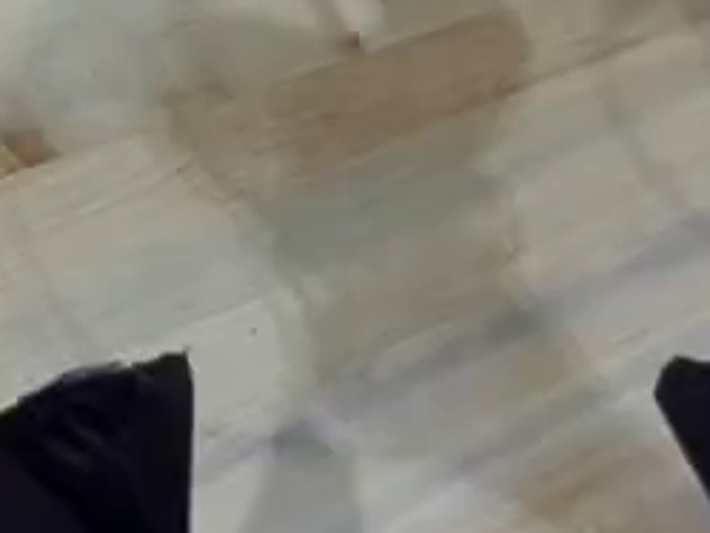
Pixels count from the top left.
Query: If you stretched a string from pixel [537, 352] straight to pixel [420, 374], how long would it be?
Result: About 6.4 centimeters apart.
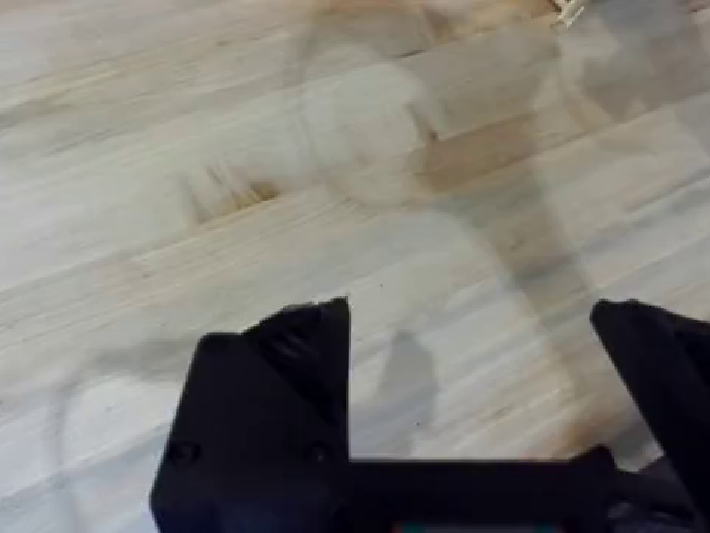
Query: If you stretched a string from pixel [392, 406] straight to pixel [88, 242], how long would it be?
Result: About 27.8 centimeters apart.
